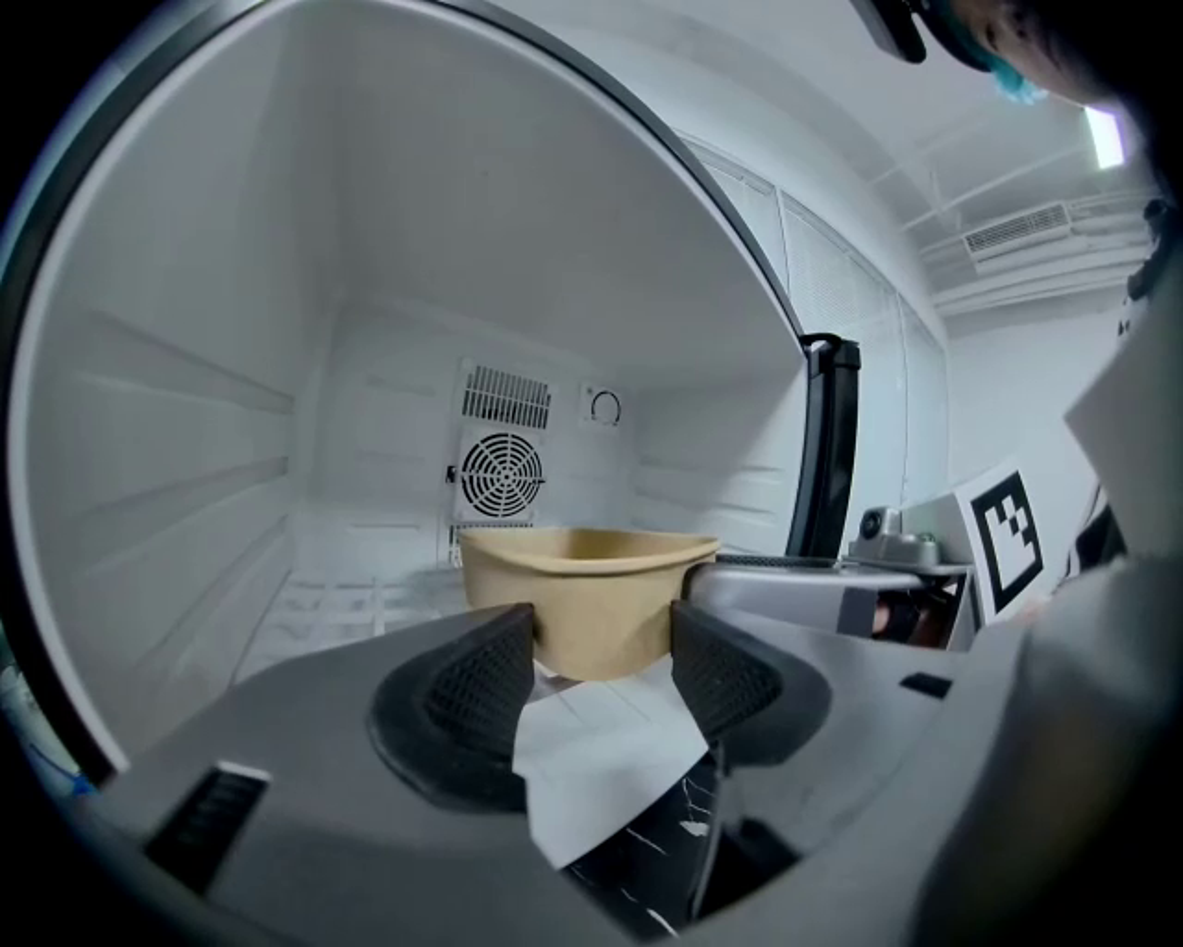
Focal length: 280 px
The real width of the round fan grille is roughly 81 mm.
